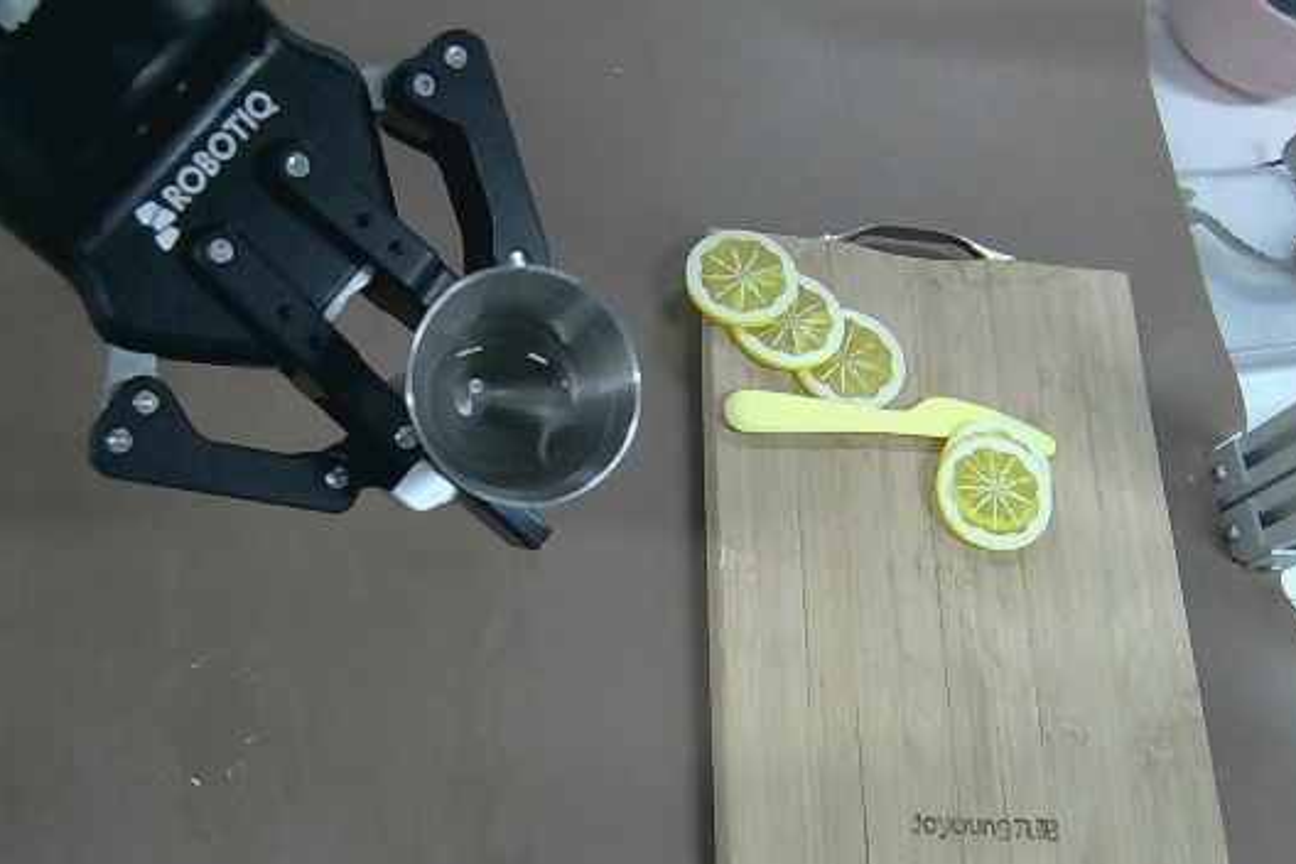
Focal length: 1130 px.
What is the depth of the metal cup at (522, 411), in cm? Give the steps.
Real size: about 5.0 cm
Opposite edges: (522, 266), (522, 506)
Apparent size = 506 - 266 = 240 px
Distance from the camera = focal length * real size / apparent size = 1130 * 5.0 / 240 = 23.5 cm
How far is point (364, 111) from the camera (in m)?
0.260
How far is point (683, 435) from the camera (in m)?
0.567
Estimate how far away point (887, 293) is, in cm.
59.2
